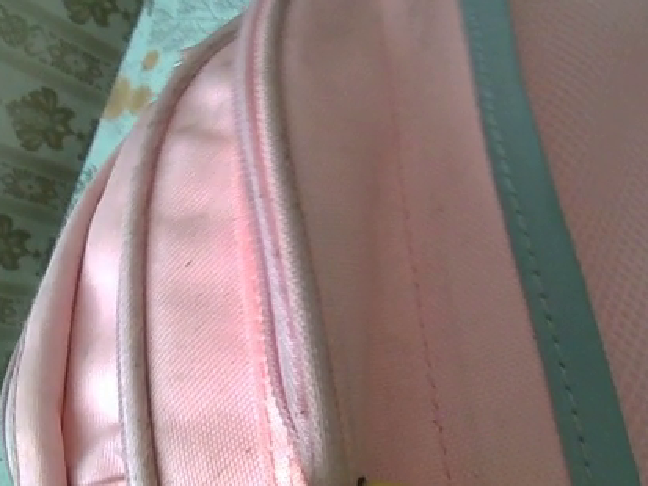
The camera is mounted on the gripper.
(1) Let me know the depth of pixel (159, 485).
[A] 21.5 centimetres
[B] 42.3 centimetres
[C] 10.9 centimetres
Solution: C
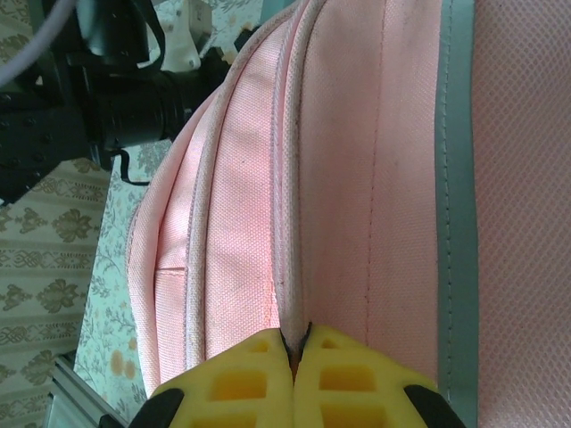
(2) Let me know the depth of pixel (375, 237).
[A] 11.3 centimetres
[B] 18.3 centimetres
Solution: A
